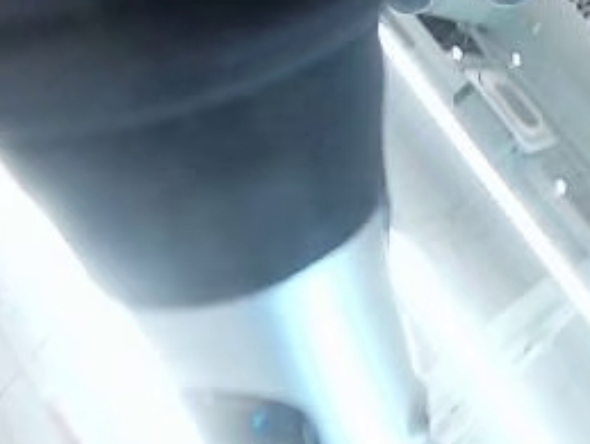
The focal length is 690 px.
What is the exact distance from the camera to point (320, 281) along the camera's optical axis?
8.7cm

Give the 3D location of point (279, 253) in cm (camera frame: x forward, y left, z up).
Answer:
(8.3, 0.2, -0.4)

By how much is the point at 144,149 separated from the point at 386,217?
44 millimetres

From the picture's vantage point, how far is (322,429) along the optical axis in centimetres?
9.4

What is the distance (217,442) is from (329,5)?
0.197 ft

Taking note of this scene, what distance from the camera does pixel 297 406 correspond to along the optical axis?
0.092m

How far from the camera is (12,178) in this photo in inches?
2.74

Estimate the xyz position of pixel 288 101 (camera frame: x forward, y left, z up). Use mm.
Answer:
(70, 1, 12)

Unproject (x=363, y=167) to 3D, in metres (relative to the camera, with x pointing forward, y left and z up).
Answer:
(0.089, -0.009, 0.007)

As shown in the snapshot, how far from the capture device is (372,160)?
91 mm

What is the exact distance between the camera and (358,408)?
0.093 m

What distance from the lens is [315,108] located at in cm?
7.6

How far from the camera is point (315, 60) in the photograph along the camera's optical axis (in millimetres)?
70

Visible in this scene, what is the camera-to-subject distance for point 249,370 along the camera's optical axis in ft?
0.294
